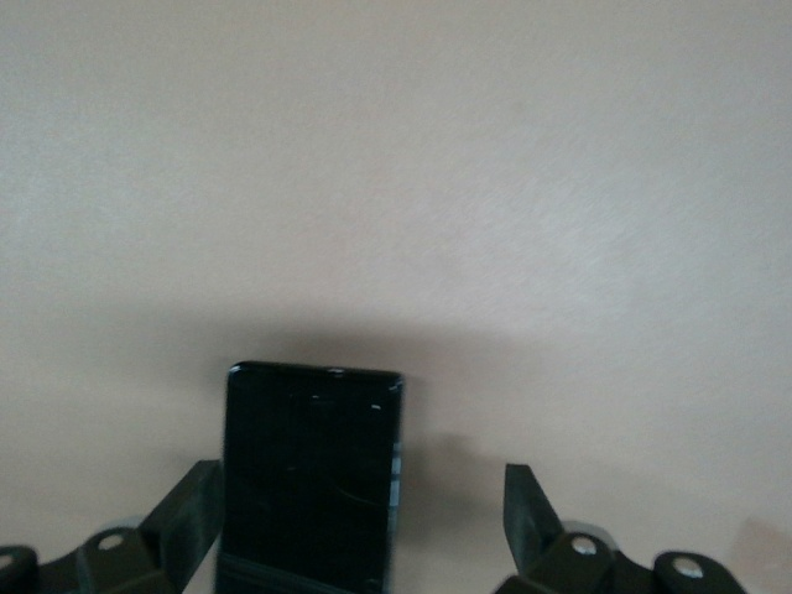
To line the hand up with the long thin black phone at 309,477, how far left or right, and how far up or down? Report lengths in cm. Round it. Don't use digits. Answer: Left: two centimetres and down: one centimetre.
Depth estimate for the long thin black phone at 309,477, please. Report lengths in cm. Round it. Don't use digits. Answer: Eighteen centimetres.
